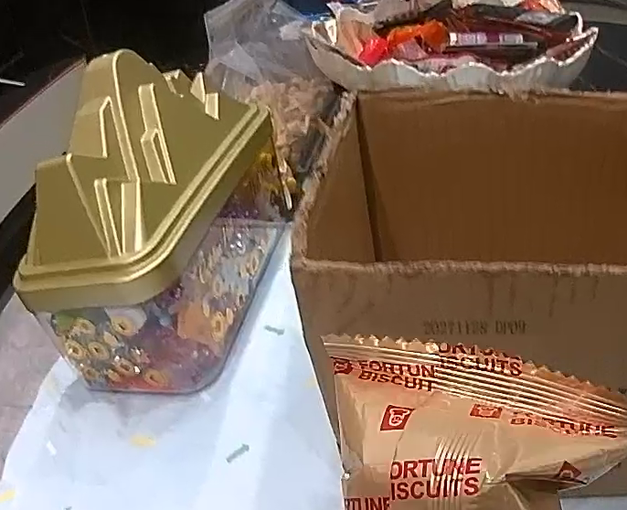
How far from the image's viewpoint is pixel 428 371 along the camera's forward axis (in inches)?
4.19

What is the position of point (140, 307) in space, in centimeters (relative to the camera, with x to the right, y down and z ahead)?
(-9.8, 2.5, 30.6)

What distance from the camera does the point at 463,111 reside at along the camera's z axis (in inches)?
10.90

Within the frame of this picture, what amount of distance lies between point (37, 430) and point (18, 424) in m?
0.754

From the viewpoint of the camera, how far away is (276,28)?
1.984 ft

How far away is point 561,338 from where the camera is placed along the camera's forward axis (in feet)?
0.550

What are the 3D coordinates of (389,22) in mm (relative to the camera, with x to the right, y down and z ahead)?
(69, -261, 588)

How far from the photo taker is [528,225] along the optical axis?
307 millimetres

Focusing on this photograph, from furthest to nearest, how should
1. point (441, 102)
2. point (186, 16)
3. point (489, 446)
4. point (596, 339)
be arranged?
point (186, 16) > point (441, 102) > point (596, 339) > point (489, 446)

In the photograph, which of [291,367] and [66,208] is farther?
[291,367]

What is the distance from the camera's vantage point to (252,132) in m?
0.401

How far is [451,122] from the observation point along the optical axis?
281 mm

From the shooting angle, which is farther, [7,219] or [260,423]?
[7,219]

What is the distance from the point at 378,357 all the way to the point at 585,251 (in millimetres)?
245

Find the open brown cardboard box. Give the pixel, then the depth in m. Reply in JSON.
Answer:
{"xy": [600, 312], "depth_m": 0.157}

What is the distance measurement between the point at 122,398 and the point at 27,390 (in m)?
0.838

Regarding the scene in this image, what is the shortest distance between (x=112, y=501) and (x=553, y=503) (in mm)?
285

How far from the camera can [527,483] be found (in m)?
0.081
